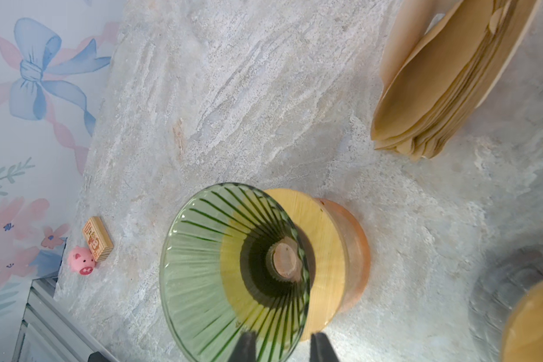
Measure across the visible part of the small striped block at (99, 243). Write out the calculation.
True size ~ 6.3 cm
Edge pixels: (88, 219), (106, 257)
Size in pixels = sqrt((106 - 88)**2 + (257 - 219)**2) = 42 px
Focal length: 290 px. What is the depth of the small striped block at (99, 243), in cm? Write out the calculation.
Depth = focal length * true size / size in pixels = 290 * 6.3 / 42 = 43.5 cm
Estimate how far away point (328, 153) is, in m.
0.306
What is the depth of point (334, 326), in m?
0.285
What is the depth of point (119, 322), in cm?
42.5
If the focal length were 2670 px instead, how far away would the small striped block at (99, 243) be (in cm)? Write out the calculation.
Depth = focal length * true size / size in pixels = 2670 * 6.3 / 42 = 400.5 cm
